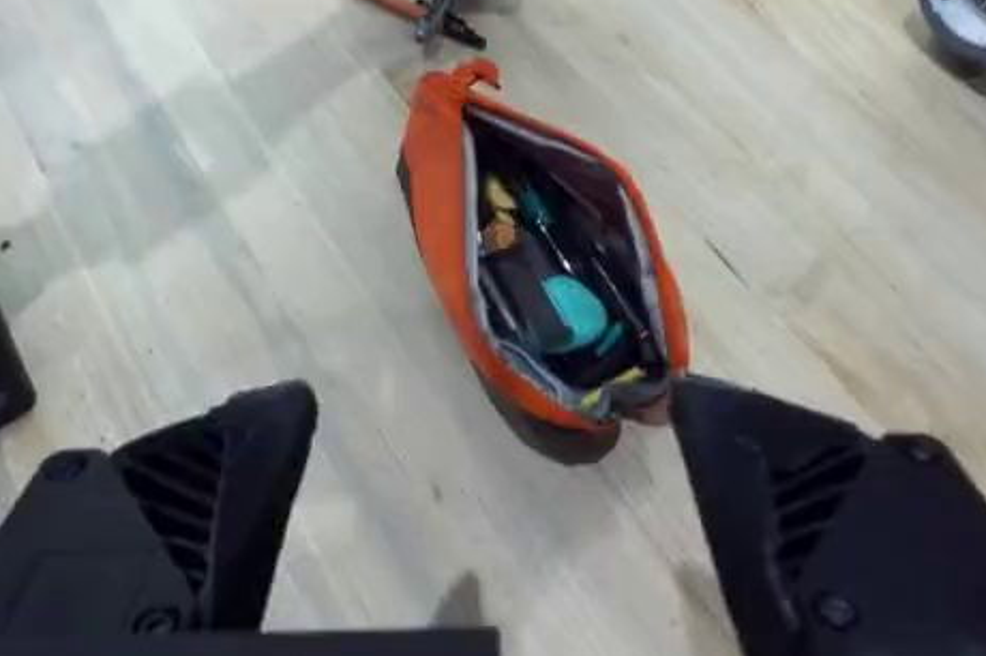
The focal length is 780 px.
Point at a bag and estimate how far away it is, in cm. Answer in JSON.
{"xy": [536, 243], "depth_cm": 43.0}
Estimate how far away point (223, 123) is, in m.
0.530
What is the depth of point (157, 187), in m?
0.514
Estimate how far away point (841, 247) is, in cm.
45.0
